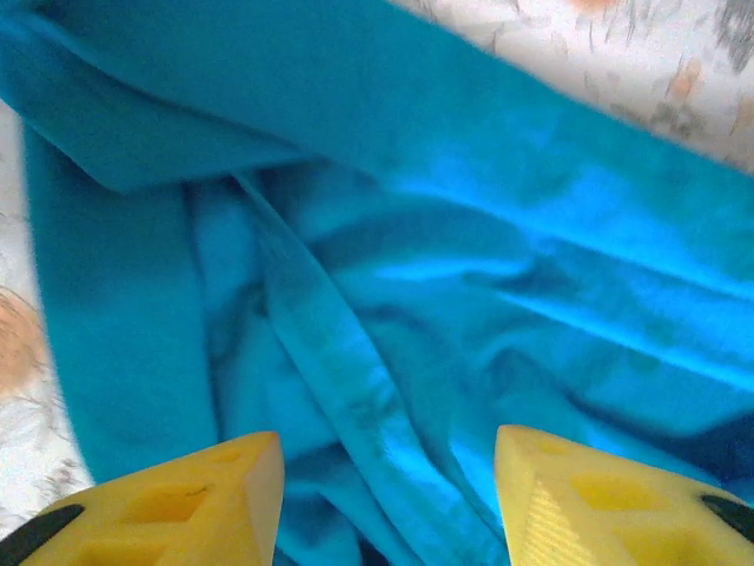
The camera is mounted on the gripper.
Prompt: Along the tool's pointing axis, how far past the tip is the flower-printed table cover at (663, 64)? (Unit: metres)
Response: 0.179 m in the pointing direction.

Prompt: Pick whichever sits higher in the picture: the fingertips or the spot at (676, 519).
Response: In the picture, the fingertips appear higher than the spot at (676, 519).

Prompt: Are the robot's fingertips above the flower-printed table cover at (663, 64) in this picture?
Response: No.

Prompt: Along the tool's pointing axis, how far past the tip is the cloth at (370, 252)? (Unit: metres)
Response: 0.086 m in the pointing direction.

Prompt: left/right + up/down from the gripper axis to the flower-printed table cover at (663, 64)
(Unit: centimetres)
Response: You'd move 13.6 cm right and 7.1 cm up.

